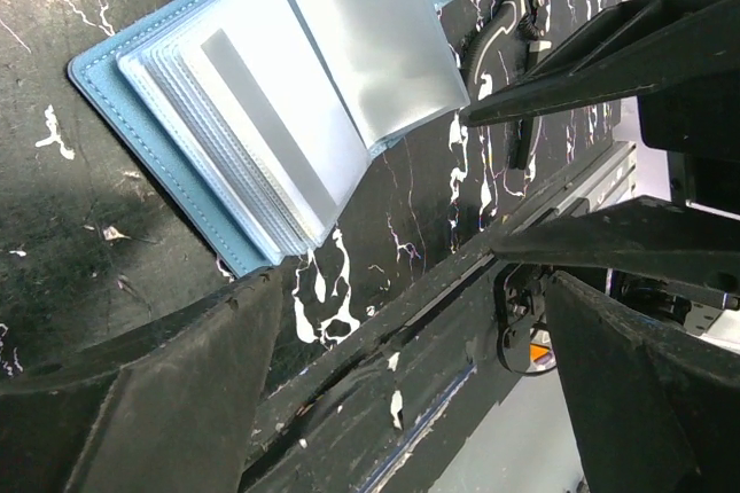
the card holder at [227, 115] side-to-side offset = left: 62 millimetres
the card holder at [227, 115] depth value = 166 millimetres
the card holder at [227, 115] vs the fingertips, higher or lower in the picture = higher
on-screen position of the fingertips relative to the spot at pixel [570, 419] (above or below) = above
